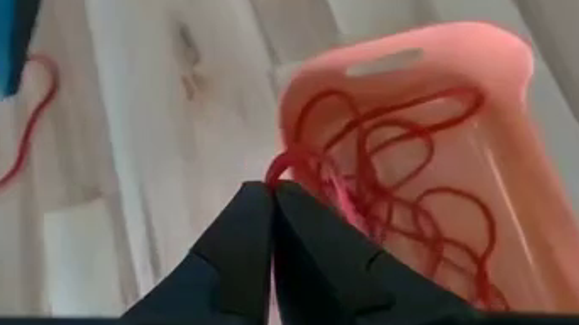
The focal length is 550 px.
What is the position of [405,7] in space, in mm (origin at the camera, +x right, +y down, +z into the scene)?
(60, -82, 291)

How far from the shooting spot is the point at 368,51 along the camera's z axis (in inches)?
8.82

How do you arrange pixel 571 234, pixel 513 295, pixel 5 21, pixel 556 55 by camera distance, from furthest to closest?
pixel 556 55, pixel 513 295, pixel 571 234, pixel 5 21

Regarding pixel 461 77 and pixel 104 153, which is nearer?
pixel 461 77

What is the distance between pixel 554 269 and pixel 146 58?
0.712ft

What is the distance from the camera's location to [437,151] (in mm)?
266

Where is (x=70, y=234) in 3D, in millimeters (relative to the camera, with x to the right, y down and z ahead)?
(-111, 36, 270)

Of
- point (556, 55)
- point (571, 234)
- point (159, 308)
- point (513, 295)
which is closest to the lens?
point (159, 308)

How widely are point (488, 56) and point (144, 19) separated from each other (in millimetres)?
180

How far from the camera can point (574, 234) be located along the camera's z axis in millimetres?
220

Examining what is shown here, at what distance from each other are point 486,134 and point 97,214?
191 mm

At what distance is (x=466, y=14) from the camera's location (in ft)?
0.944

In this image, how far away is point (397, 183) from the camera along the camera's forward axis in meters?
0.263

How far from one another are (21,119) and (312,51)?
0.539 ft

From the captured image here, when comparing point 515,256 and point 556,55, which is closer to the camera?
point 515,256

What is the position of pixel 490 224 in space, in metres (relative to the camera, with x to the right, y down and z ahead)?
(0.087, 0.026, 0.255)

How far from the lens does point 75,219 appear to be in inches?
10.71

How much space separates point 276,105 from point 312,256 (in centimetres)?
21.0

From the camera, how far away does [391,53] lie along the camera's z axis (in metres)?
0.229

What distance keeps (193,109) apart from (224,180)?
42 mm

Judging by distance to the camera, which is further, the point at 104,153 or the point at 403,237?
the point at 104,153

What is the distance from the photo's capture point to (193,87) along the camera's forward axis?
287mm

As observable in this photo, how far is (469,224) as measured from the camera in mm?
257
